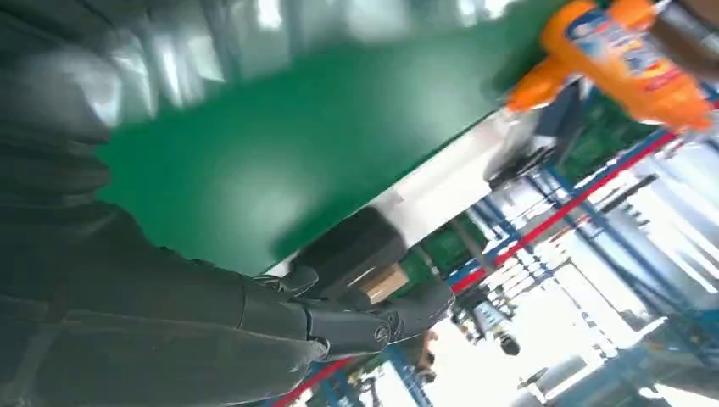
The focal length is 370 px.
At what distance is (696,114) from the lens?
0.47m

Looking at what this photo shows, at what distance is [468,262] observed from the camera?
97.20 inches

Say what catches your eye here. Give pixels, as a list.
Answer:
- upright bottle (622, 54)

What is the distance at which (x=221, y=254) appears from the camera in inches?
25.79
